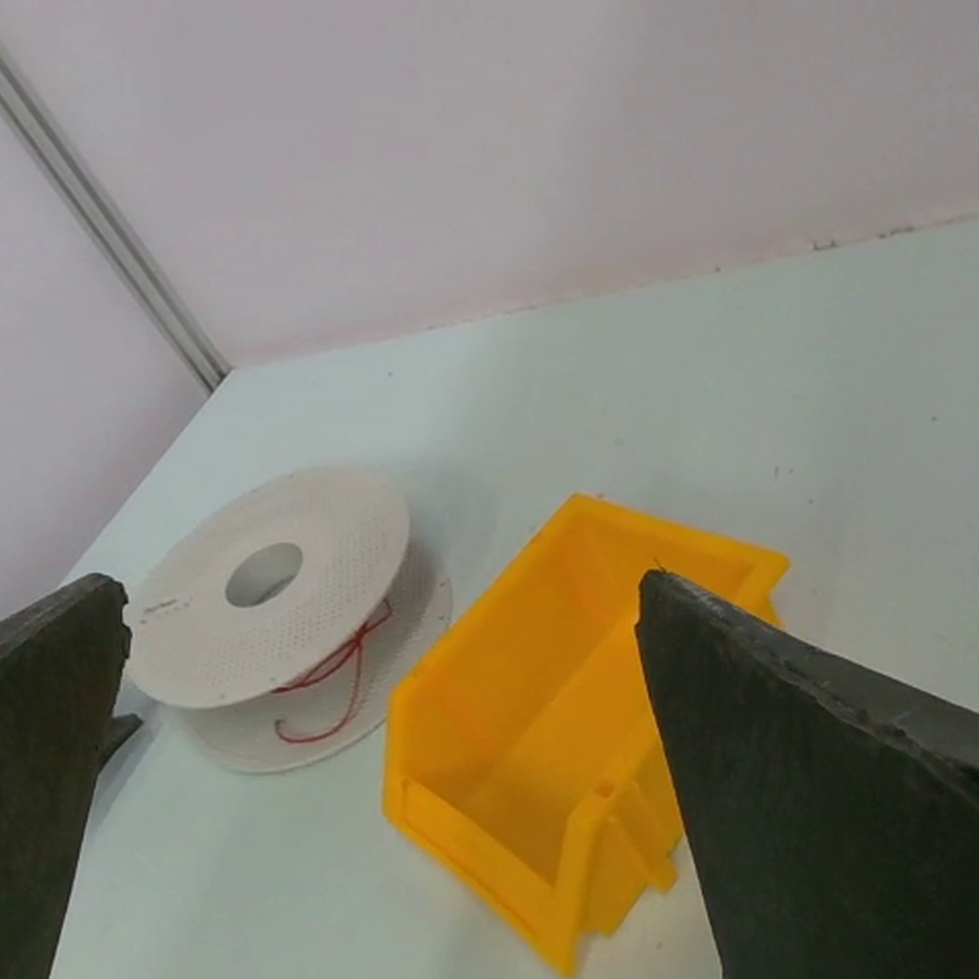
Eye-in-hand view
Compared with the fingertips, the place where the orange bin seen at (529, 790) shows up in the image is lower.
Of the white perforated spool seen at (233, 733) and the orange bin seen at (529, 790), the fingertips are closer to the orange bin.
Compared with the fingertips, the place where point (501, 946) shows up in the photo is lower.
